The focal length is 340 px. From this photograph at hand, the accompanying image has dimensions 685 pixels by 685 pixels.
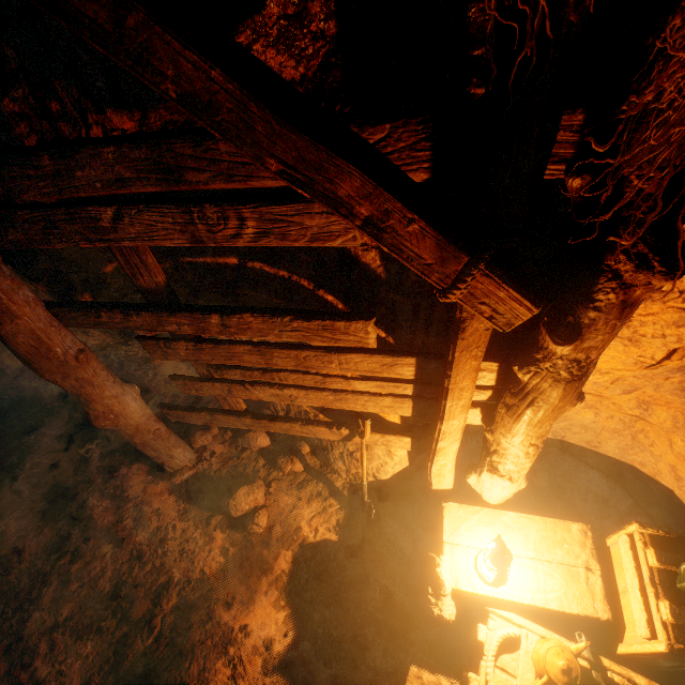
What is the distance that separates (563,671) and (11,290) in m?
4.18

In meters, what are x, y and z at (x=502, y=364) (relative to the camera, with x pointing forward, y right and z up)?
(2.00, 0.93, -0.13)

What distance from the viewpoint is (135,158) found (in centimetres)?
149

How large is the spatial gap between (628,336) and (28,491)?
604cm

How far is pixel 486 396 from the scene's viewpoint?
7.42 ft

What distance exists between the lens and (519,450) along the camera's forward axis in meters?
2.13

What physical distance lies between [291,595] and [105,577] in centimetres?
199

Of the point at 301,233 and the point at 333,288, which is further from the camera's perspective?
the point at 333,288

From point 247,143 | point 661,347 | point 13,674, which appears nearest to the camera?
point 247,143

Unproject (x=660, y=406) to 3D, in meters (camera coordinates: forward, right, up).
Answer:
(2.80, 2.61, -0.52)

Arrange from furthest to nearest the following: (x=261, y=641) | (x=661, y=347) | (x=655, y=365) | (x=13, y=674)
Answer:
(x=13, y=674)
(x=261, y=641)
(x=655, y=365)
(x=661, y=347)

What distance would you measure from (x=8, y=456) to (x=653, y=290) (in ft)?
21.7

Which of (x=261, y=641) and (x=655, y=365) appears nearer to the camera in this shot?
(x=655, y=365)

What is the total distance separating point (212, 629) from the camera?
291cm

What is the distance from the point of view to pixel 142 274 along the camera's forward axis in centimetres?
212

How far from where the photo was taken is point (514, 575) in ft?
8.04

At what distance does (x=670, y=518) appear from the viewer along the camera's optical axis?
2.97 metres

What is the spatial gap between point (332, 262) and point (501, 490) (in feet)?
6.94

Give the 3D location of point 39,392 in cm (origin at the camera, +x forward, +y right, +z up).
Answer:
(511, -452, -74)

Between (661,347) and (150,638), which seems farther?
(150,638)

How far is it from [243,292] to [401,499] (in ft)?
7.94

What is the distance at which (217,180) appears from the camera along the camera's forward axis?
1.49 meters

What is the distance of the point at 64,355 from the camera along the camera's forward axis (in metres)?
2.61
